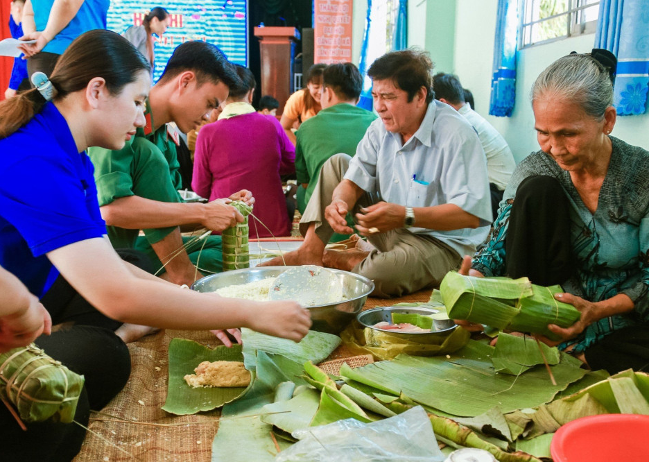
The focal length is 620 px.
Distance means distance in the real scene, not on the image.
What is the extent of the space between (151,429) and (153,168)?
1.22 m

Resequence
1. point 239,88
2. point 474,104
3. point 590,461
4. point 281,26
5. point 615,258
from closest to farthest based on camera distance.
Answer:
point 590,461
point 615,258
point 239,88
point 474,104
point 281,26

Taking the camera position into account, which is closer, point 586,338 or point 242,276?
point 586,338

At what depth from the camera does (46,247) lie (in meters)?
1.33

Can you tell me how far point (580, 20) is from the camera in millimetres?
3788

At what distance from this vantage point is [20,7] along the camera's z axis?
8.96 metres

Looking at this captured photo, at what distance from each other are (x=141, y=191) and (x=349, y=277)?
92 cm

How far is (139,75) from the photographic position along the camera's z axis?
1667 millimetres

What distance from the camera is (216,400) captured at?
1750 millimetres

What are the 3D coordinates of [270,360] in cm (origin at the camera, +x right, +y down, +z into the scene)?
(-16, 38, 187)

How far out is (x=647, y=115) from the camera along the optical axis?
305 centimetres

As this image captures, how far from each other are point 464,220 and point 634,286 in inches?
38.7

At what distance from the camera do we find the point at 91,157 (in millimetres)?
2409

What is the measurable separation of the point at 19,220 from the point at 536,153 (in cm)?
151

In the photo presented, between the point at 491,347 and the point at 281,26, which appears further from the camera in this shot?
the point at 281,26

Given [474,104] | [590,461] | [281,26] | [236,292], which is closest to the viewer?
[590,461]

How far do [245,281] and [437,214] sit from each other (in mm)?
869

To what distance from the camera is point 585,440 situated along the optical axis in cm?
118

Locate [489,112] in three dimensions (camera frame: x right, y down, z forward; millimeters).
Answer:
(1282, -925, 4767)

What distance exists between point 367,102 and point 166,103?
4.70 metres

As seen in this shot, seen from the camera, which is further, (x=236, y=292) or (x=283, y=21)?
(x=283, y=21)

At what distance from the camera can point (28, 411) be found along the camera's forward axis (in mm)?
1319

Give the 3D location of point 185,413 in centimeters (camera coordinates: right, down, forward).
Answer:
(-37, 48, 168)
